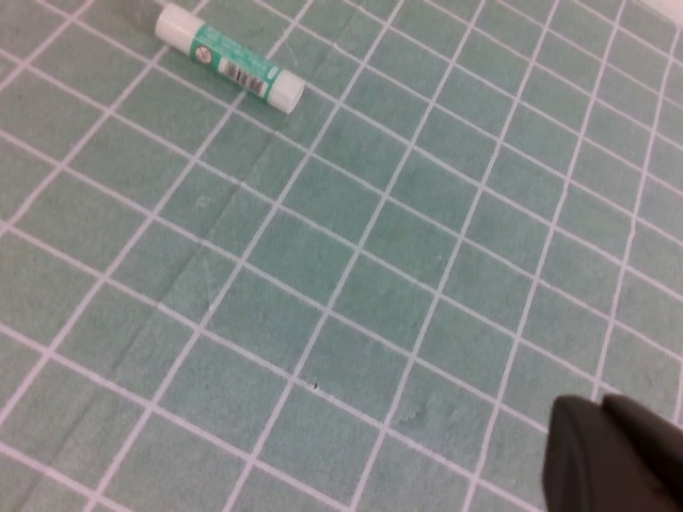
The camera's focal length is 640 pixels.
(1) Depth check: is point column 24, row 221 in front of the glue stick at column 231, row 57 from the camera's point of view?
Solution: yes
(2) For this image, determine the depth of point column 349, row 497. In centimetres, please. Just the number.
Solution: 27.8
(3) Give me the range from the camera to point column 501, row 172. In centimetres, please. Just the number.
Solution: 37.3
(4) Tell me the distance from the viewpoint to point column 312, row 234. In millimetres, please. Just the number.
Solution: 320
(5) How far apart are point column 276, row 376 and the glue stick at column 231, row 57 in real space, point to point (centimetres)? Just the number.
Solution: 16.3
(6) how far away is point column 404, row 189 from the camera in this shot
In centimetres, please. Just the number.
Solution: 34.8
